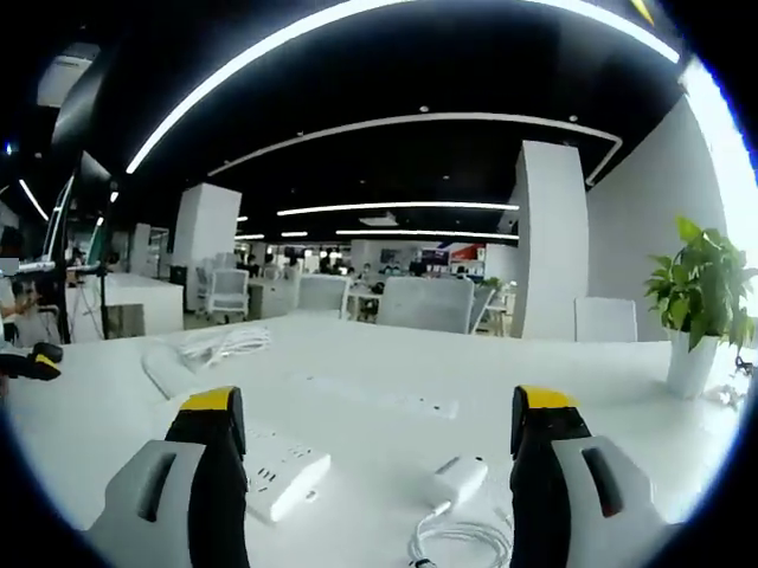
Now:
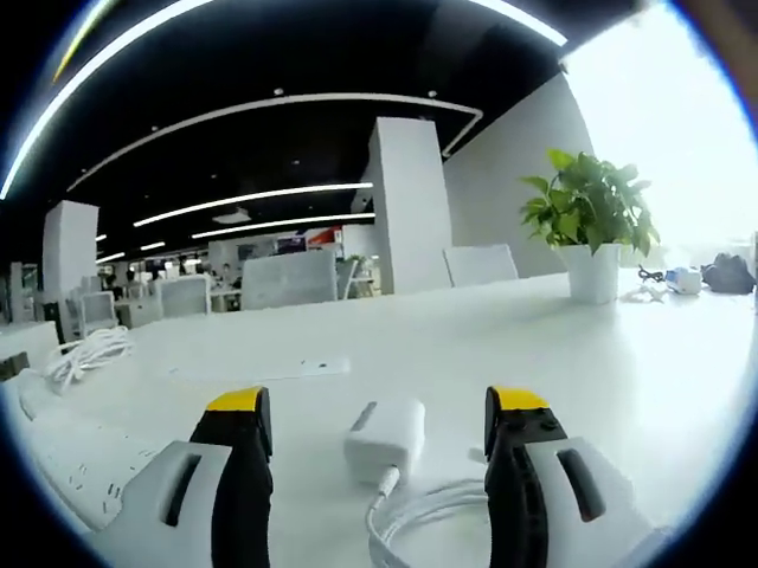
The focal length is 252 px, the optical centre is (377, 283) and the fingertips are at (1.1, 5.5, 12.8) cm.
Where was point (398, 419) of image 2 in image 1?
[465, 473]
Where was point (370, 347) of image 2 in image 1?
[479, 397]
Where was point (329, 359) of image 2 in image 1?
[444, 402]
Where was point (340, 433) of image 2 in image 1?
[427, 472]
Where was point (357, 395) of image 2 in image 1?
[451, 443]
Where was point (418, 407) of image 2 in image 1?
[483, 469]
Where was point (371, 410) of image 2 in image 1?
[454, 462]
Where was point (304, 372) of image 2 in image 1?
[420, 409]
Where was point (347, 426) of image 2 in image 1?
[434, 469]
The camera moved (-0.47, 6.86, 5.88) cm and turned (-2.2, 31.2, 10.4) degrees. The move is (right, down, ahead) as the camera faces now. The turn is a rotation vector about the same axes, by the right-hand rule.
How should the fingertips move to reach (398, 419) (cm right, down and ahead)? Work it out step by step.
Match in image 1: (465, 473)
Lens distortion: too large to triangulate
Estimated depth ≈ 12.7 cm
Right of the camera ≈ 1.2 cm
Down from the camera ≈ 7.7 cm
Offset = (right, down, depth) − fingertips = (1.2, 7.7, 12.7) − (1.1, 5.5, 12.8) = (0.1, 2.2, -0.1) cm
Between the fingers? no
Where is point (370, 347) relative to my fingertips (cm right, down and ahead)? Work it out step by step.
Match in image 1: (479, 397)
Lens distortion: too large to triangulate
Estimated depth ≈ 37.2 cm
Right of the camera ≈ -1.1 cm
Down from the camera ≈ 9.7 cm
Offset = (right, down, depth) − fingertips = (-1.1, 9.7, 37.2) − (1.1, 5.5, 12.8) = (-2.2, 4.2, 24.4) cm
Between the fingers? no
